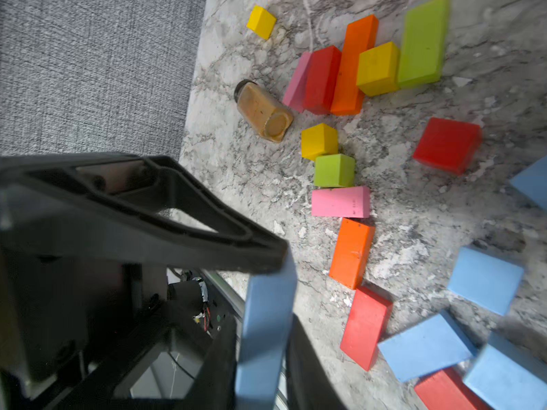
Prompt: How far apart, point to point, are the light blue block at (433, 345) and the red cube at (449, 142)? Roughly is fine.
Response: 14 cm

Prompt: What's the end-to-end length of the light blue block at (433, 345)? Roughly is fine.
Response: 6 cm

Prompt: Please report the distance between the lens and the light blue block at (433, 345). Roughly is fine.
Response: 17 cm

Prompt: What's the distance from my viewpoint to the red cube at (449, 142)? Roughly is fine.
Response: 16 cm

